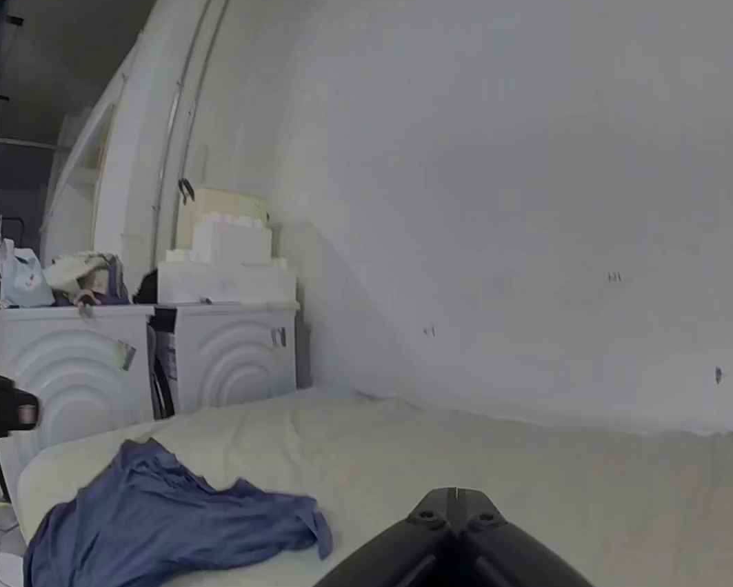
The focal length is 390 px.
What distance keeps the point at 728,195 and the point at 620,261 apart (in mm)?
406

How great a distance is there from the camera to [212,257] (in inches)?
55.58

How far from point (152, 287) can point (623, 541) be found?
1.628 meters

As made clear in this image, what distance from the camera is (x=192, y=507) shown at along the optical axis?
59.5cm

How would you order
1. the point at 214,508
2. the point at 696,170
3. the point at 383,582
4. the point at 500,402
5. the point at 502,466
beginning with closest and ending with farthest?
the point at 383,582
the point at 214,508
the point at 502,466
the point at 696,170
the point at 500,402

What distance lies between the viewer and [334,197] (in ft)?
5.703

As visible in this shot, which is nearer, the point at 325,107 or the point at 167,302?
the point at 167,302

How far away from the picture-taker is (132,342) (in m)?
1.123

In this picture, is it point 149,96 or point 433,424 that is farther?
point 149,96

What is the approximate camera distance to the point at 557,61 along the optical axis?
1.107 m

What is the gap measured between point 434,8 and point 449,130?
0.655 meters

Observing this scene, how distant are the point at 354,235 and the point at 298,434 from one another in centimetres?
91.0

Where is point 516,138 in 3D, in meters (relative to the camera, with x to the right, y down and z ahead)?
(0.488, -0.539, 1.204)

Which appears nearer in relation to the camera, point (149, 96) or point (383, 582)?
point (383, 582)

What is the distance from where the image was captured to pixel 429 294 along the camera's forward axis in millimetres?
1408

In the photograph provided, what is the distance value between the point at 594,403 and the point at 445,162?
988 millimetres

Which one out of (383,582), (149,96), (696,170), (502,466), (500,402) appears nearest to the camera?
(383,582)

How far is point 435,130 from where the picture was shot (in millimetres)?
1410

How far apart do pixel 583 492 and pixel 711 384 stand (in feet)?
2.070

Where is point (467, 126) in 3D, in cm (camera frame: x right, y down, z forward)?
(34.2, -61.8, 132.4)

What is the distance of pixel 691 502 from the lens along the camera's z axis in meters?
0.448

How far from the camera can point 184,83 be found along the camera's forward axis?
79.79 inches

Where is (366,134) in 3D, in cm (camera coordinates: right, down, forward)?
(-2.3, -68.4, 162.5)
